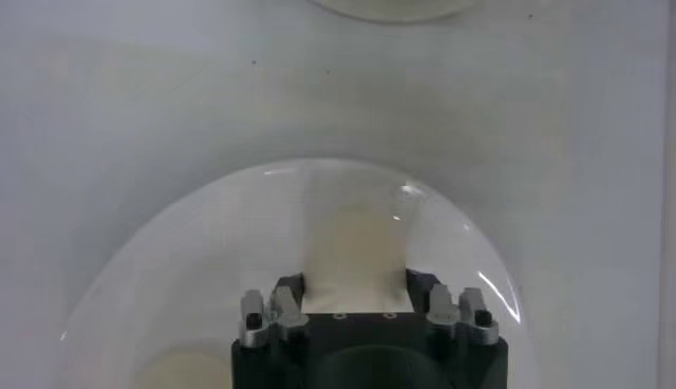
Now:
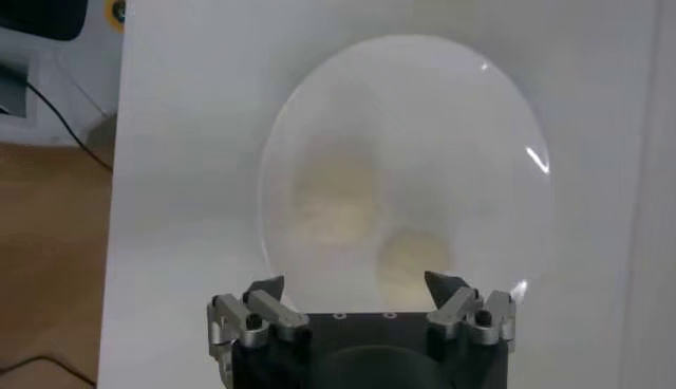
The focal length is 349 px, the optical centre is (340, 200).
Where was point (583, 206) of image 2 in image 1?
[583, 353]
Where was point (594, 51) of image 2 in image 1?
[583, 135]
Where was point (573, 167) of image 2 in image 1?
[564, 300]
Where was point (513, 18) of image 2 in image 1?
[464, 102]
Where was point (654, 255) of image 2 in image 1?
out of view
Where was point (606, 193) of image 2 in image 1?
[616, 330]
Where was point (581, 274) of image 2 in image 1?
out of view
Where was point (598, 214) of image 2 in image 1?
[605, 360]
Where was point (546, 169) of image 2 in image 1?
[522, 320]
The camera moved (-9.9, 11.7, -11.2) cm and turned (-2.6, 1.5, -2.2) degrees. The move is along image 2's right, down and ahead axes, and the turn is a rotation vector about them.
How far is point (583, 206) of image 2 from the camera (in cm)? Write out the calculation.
In image 1: (583, 353)
Lens distortion: small
Without the rotation = (583, 353) rotated by (2.6, -1.5, 2.2) degrees = (560, 341)
Parallax in y = 341 - 206 = 135 px
Pixels from centre = 341 - 200 = 141 px
Depth = (focal length × move down - pixels from centre × move ahead) / parallax = (349 × 11.7 - 141 × (-11.2)) / 135 = (4083.3 - (-1579.2)) / 135 = 5662.5 / 135 = 41.9 cm
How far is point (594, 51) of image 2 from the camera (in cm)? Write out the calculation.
In image 1: (583, 135)
Lens distortion: small
Without the rotation = (583, 135) rotated by (2.6, -1.5, 2.2) degrees = (574, 129)
Parallax in y = 129 - 51 = 78 px
Pixels from centre = 129 - 200 = -71 px
Depth = (focal length × move down - pixels from centre × move ahead) / parallax = (349 × 11.7 - (-71) × (-11.2)) / 78 = (4083.3 - 795.2) / 78 = 3288.1 / 78 = 42.2 cm
